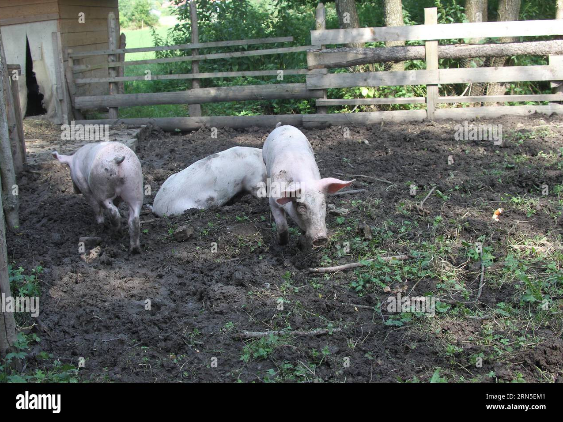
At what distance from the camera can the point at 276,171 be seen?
5176 mm

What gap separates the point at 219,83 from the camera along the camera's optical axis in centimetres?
1249

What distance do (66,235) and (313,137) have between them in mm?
4734

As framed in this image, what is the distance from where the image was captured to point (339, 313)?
411 cm

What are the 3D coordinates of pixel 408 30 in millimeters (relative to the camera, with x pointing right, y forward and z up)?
(2200, 9557, 3128)

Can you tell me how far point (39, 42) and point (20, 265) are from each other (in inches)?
342

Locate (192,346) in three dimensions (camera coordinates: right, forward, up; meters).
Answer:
(-0.61, 3.78, -0.93)

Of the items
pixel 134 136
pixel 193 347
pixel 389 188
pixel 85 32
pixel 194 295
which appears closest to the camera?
pixel 193 347

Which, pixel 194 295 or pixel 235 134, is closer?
pixel 194 295

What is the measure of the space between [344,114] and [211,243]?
5.24 meters

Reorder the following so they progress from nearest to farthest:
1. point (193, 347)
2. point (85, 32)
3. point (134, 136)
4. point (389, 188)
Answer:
point (193, 347)
point (389, 188)
point (134, 136)
point (85, 32)

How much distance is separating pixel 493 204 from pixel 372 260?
1.81 m

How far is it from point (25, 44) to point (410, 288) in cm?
1104

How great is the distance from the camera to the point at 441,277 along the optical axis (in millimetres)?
4494

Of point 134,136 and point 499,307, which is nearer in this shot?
point 499,307

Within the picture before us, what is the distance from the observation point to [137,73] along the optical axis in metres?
16.5

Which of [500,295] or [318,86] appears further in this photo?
[318,86]

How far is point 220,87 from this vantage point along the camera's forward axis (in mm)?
11170

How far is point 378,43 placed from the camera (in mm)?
11057

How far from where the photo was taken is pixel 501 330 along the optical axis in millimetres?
3771

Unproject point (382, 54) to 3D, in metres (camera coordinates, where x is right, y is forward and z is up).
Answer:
(1.83, 9.99, 2.82)

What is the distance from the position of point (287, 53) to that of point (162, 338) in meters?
10.3

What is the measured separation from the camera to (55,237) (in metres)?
5.71
